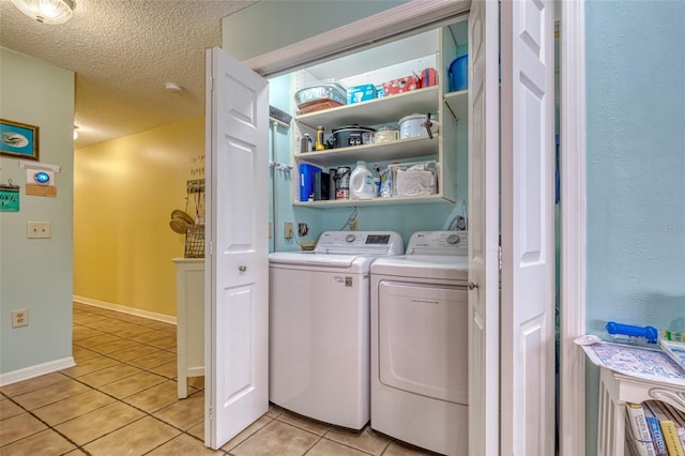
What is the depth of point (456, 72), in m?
1.806
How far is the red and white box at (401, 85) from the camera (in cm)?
198.7
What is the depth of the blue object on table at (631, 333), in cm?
111.6
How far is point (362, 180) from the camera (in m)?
2.199
